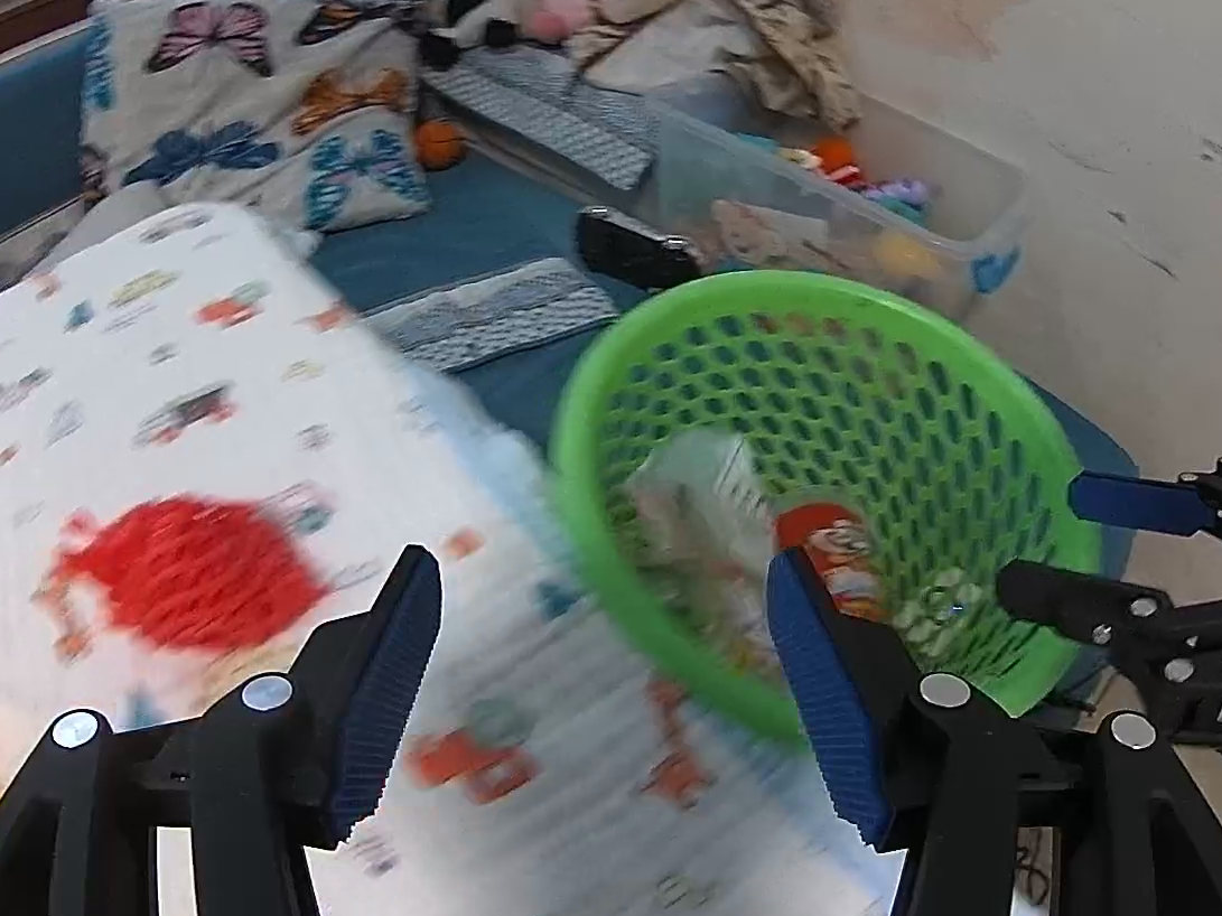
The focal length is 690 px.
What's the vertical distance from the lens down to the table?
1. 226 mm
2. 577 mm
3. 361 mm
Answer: 1.
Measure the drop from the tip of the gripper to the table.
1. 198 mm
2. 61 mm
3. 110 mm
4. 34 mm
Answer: 3.
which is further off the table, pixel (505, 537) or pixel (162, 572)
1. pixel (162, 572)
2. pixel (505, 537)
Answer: 1.
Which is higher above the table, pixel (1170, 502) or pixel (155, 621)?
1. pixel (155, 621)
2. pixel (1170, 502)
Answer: 2.
